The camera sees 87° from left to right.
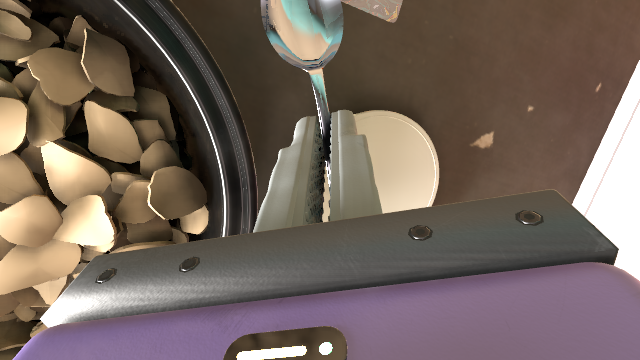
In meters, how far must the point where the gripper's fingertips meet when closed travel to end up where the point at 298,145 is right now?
0.042

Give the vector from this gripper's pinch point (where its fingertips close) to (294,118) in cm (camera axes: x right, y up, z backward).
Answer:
(-3.0, 3.6, -14.9)

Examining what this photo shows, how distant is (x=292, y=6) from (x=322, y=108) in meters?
0.061

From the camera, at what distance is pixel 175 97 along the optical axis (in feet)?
0.768

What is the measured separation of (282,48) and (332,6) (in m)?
0.035

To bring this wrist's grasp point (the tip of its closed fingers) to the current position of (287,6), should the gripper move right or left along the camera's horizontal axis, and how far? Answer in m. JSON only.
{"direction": "left", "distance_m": 0.022}

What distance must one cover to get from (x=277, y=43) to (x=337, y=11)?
1.43 inches

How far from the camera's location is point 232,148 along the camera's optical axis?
20.8 centimetres

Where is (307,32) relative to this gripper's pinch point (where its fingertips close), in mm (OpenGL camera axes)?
(-12, 57, -3)

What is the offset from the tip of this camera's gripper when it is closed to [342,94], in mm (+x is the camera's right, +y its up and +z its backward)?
(18, 61, -156)

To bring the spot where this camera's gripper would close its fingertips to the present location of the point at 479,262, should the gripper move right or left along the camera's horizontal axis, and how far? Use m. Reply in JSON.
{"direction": "right", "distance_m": 0.023}

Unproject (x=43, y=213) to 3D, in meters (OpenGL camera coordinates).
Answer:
(-0.165, -0.020, -0.201)

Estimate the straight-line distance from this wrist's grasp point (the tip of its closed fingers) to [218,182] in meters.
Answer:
0.081

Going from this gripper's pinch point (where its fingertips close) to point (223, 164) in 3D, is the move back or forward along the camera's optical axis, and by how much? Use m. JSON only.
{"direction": "forward", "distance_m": 0.023}

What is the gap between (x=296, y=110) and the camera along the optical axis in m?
0.331

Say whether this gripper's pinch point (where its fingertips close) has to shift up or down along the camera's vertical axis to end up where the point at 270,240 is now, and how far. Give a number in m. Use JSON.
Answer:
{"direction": "down", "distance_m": 0.039}

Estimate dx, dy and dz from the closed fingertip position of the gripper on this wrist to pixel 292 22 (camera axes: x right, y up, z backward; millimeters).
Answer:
(-20, 62, -2)

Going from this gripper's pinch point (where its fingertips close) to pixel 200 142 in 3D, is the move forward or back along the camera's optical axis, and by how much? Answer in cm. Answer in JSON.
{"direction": "forward", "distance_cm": 4.8}

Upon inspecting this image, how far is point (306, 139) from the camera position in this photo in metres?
0.152

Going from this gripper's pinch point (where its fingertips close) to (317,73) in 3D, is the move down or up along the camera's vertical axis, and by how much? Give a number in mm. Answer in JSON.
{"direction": "up", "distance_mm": 30}
